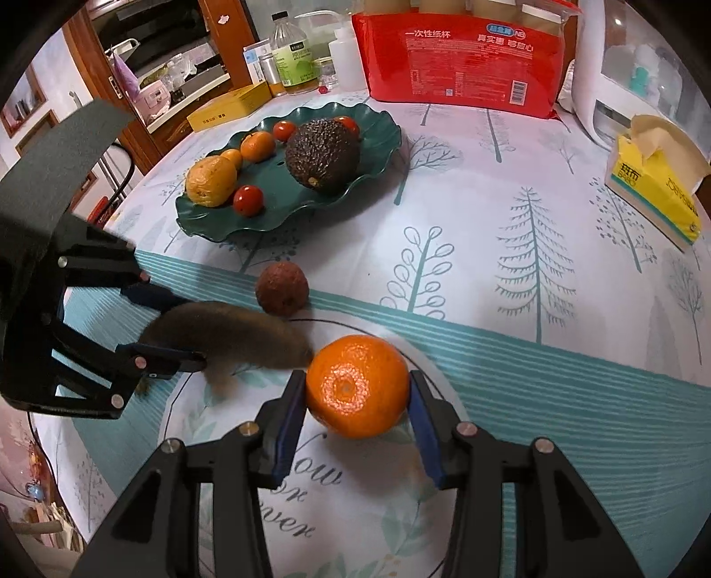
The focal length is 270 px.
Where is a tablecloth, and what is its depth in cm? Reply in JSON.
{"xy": [511, 222], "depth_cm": 17.1}
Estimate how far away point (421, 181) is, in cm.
20.7
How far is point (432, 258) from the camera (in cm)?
16.8
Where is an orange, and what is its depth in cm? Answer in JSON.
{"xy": [358, 386], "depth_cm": 10.0}
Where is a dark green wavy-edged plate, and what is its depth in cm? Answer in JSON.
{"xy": [382, 147], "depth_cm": 21.3}
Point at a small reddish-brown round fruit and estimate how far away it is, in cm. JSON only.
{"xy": [281, 288], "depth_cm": 14.6}
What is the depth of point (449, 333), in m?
0.143
